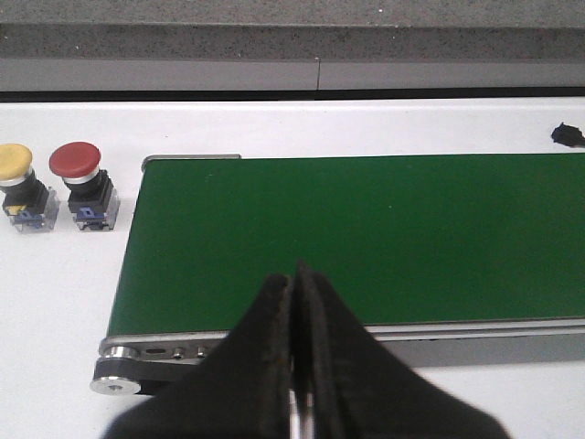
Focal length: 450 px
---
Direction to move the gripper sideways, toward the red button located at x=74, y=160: left.
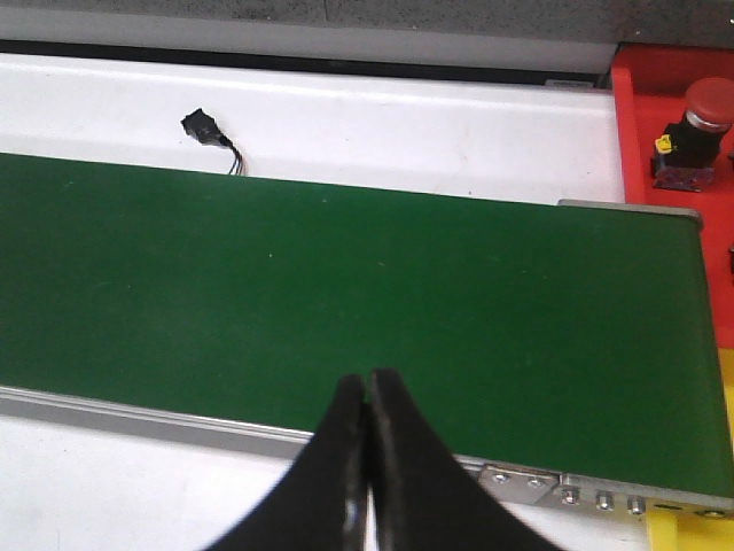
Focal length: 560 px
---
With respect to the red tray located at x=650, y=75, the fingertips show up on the left side of the frame.
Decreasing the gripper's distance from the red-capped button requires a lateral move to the right.
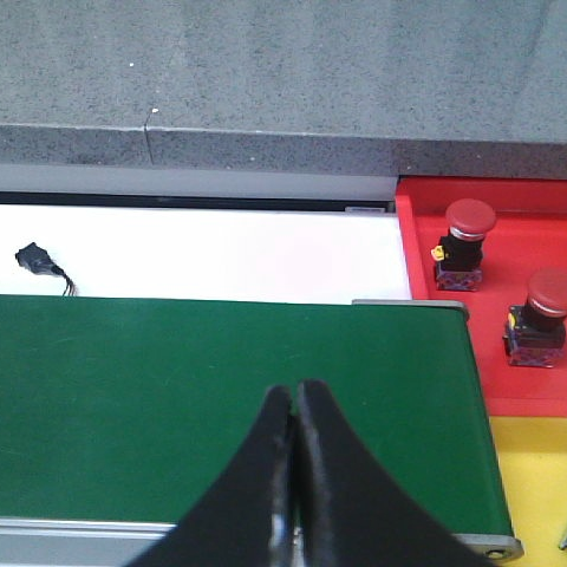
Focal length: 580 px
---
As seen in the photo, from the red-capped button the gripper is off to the left.
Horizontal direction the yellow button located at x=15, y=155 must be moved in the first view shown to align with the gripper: right.
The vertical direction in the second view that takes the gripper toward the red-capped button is up.
